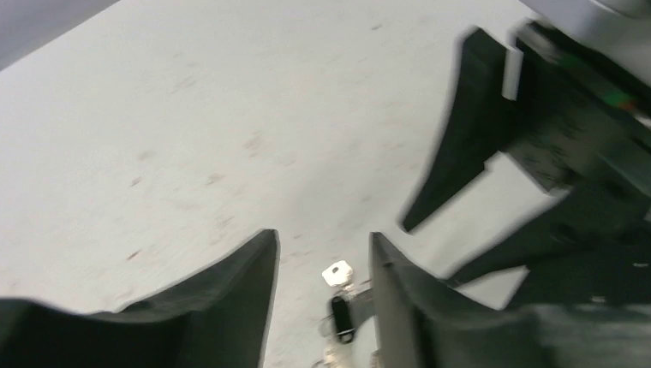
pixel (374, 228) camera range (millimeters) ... 433
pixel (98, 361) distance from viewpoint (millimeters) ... 46
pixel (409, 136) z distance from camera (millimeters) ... 489
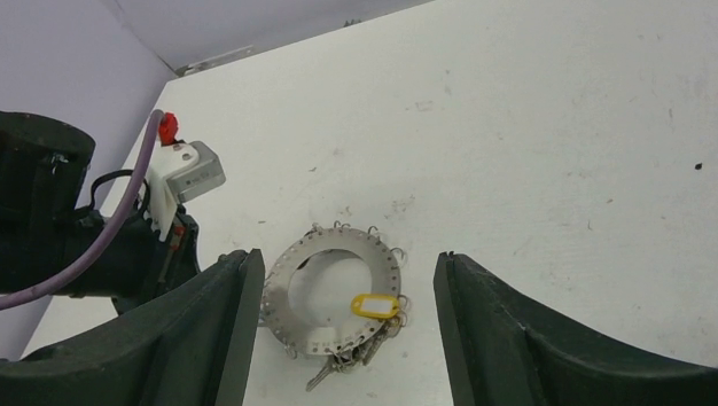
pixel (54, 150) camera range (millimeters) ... 301
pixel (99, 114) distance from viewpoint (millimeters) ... 889
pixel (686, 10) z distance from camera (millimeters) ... 492
